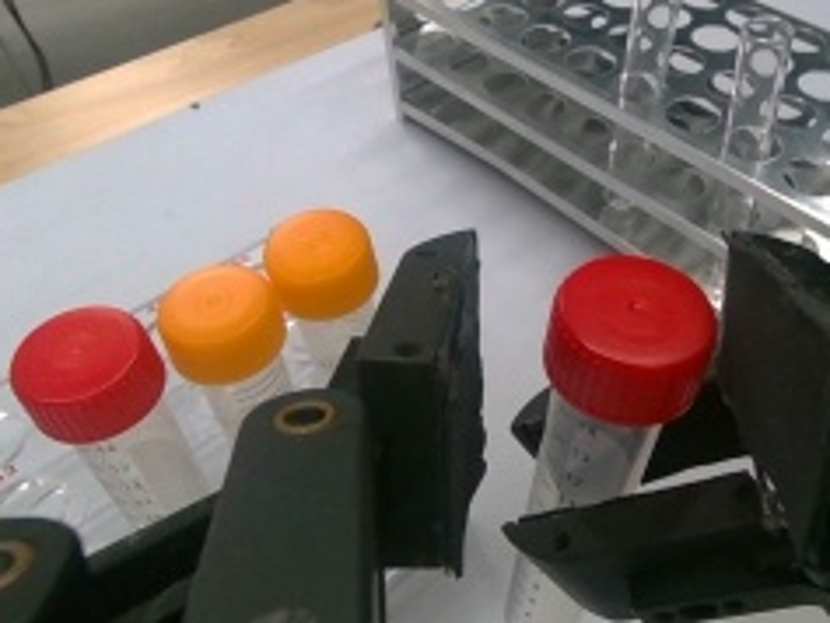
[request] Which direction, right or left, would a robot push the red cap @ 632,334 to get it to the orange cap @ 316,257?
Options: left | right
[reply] left
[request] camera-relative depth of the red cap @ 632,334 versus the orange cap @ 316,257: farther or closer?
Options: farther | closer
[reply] closer
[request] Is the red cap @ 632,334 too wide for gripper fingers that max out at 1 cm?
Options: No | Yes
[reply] Yes
